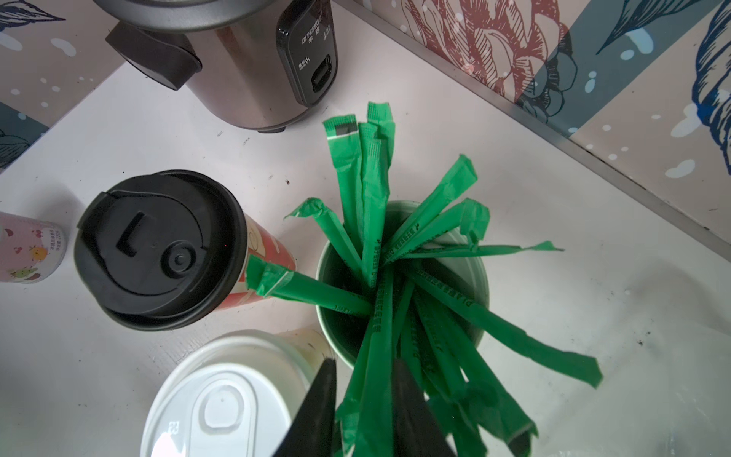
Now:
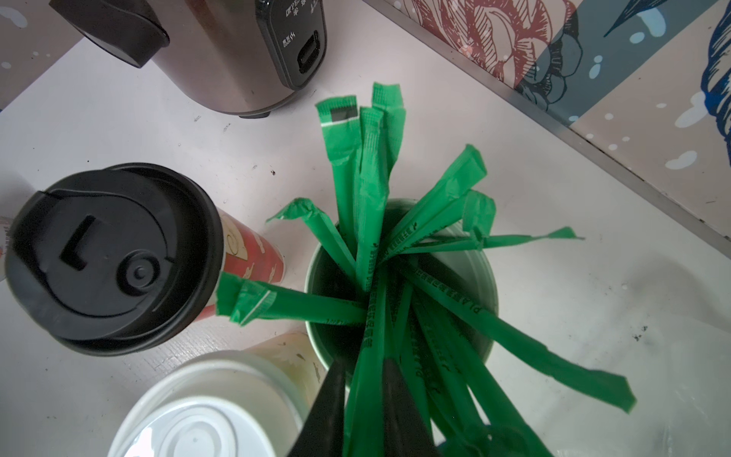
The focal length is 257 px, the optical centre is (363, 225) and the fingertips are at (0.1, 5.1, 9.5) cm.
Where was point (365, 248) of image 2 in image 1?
[370, 244]
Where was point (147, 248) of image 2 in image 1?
[186, 239]
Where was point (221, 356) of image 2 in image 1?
[245, 334]
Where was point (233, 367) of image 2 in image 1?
[255, 343]
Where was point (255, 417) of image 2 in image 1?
[272, 382]
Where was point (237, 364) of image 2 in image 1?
[257, 340]
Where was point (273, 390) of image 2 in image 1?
[288, 363]
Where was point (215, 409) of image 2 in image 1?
[240, 375]
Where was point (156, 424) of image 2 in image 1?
[191, 386]
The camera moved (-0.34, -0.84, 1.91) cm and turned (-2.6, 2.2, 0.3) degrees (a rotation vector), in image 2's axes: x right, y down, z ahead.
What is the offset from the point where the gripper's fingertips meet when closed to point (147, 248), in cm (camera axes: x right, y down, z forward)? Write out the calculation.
Match in image 1: (186, 239)
Lens distortion: small
Without the rotation = (186, 239) rotated by (2.6, -2.2, -0.3) degrees = (171, 229)
Parallax in x = 171 − 147 = 24 px
Pixels from centre = 171 − 363 = -192 px
Depth = (focal length × move right − pixels from centre × move ahead) ÷ parallax = (257 × (-0.34) − (-192) × 1.91) ÷ 24 = (-87.38 − (-366.72)) ÷ 24 = 279.34 ÷ 24 = 11.6 cm
Right of the camera = (x − centre x) × depth ÷ focal length = (147 − 363) × 11.6 ÷ 257 = -9.7 cm
Down from the camera = (y − centre y) × depth ÷ focal length = (248 − 225) × 11.6 ÷ 257 = 1.0 cm
From the fingertips = (right, down, depth) − fingertips = (-9.7, 1.0, 11.6) − (0.1, 5.1, 9.5) = (-9.8, -4.1, 2.1) cm
Between the fingers? no
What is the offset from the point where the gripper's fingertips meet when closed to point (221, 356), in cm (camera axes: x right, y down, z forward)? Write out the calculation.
Match in image 1: (245, 334)
Lens distortion: small
Without the rotation = (245, 334) rotated by (2.6, -2.2, -0.3) degrees = (236, 323)
Parallax in y = 323 − 356 = -33 px
Pixels from centre = 323 − 225 = 98 px
Depth = (focal length × move down − pixels from centre × move ahead) ÷ parallax = (257 × (-0.84) − 98 × 1.91) ÷ (-33) = (-215.88 − 187.18) ÷ (-33) = -403.06 ÷ (-33) = 12.2 cm
Right of the camera ≈ -6.8 cm
Down from the camera ≈ 5.8 cm
From the fingertips = (right, down, depth) − fingertips = (-6.8, 5.8, 12.2) − (0.1, 5.1, 9.5) = (-6.9, 0.7, 2.7) cm
Between the fingers? no
